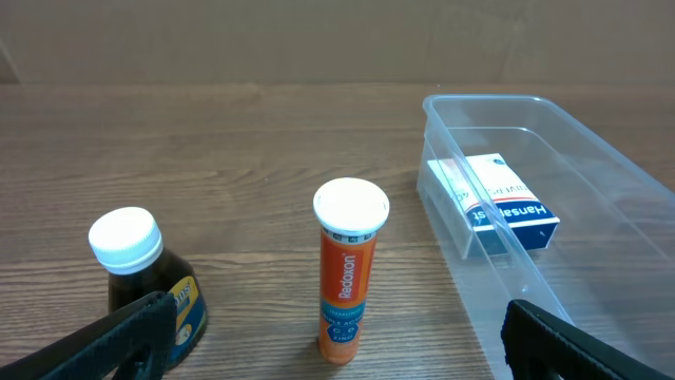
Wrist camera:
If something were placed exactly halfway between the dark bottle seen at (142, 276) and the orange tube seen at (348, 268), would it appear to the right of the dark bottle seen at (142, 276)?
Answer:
yes
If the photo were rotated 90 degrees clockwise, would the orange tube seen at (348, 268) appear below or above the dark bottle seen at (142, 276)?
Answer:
below
